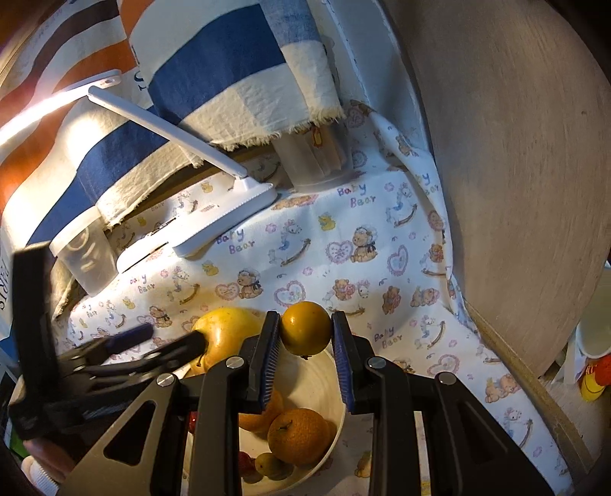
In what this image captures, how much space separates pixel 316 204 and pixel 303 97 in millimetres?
108

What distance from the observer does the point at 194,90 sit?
0.15m

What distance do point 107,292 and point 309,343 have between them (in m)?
0.29

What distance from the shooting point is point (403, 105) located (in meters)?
0.21

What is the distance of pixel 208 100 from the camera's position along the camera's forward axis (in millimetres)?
151

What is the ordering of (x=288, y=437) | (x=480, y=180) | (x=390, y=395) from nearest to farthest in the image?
1. (x=390, y=395)
2. (x=288, y=437)
3. (x=480, y=180)

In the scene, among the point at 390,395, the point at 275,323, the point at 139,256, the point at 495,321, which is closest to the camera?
the point at 390,395

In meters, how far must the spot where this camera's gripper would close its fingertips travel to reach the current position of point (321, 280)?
0.12

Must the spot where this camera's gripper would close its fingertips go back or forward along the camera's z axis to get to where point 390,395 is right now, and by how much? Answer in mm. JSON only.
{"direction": "back", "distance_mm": 70}

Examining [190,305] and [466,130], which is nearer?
[466,130]

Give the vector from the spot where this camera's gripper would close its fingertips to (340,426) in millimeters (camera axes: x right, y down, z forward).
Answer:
(25, 91, 13)

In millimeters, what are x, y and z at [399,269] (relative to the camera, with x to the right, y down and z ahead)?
(105, 14, 248)

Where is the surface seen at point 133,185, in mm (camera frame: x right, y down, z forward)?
(-228, -95, 238)

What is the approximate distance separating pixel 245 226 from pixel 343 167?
0.12m

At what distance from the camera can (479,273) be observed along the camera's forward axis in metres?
0.20

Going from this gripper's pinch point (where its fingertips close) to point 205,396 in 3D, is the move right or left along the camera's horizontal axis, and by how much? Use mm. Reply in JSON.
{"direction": "left", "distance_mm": 32}

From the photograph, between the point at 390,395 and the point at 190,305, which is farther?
the point at 190,305

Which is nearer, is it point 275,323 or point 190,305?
point 275,323

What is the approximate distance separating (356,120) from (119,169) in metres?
0.30

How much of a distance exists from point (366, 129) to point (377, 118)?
0.03 metres

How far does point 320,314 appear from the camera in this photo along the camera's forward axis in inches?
4.46

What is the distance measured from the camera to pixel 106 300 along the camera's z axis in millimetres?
226

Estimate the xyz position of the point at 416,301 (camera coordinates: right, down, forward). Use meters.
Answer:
(0.140, 0.056, 0.269)

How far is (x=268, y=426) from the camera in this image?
0.16 m

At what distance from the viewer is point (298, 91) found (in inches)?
5.45

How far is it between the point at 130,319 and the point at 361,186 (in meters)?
0.33

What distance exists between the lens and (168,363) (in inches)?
4.36
